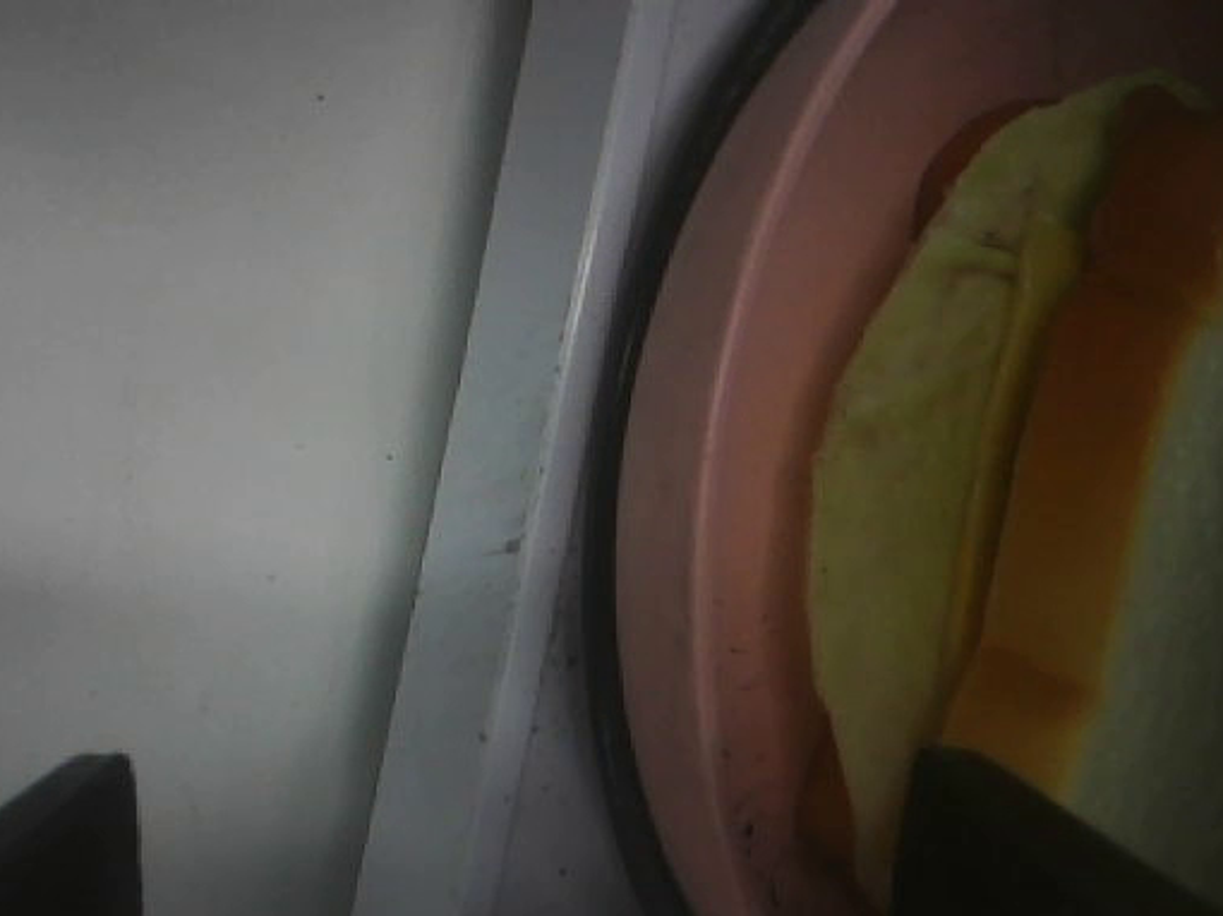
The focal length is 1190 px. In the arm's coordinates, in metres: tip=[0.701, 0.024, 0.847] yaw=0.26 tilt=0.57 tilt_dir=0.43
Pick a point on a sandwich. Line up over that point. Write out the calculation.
Sandwich: pixel (943, 483)
Where the gripper would land: (187, 575)
Error right in the image ≈ 0.099 m
Error up in the image ≈ 0.019 m
Image right, in the arm's axes = (cos(yaw), sin(yaw)) = (cos(0.26), sin(0.26)) = (0.966, 0.257)
Image up, in the arm's axes = (-sin(yaw), cos(yaw)) = (-0.257, 0.966)
Move = error right * image right + error up * image up = 0.099 * (0.966, 0.257) + 0.019 * (-0.257, 0.966) = (0.091, 0.044) m
Target = tip + move = (0.701, 0.024) + (0.091, 0.044) = (0.792, 0.068) m
Length of the move = sqrt(0.091^2 + 0.044^2) = 0.101 m
Lined up to begin with (within 0.02 m)? 0.101 >= 0.02, so no
